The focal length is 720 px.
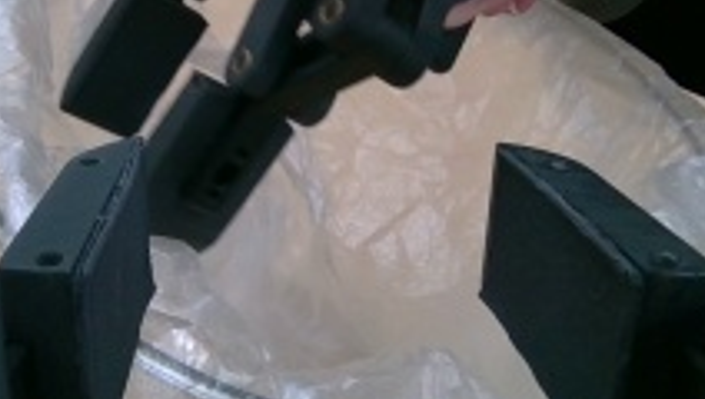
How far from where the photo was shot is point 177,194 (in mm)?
141

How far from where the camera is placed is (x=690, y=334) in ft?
0.25

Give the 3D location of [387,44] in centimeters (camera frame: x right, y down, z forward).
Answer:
(0.5, -2.6, 12.0)

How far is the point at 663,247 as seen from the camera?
81mm

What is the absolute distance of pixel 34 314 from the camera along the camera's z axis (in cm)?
6.9

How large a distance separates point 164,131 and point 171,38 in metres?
0.06

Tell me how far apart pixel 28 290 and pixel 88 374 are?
11mm

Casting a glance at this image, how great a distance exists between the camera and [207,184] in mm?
143

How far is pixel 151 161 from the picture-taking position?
0.14 meters

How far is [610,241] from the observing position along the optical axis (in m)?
0.08

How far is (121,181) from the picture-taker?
8.9cm

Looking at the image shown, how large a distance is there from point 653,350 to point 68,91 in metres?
0.15

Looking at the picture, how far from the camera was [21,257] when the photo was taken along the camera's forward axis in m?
0.07

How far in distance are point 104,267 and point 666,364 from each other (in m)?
0.06

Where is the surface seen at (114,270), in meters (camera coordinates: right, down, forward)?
(-0.028, 0.008, 0.081)

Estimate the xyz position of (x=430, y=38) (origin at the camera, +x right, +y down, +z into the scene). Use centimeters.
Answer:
(1.3, -2.8, 12.4)
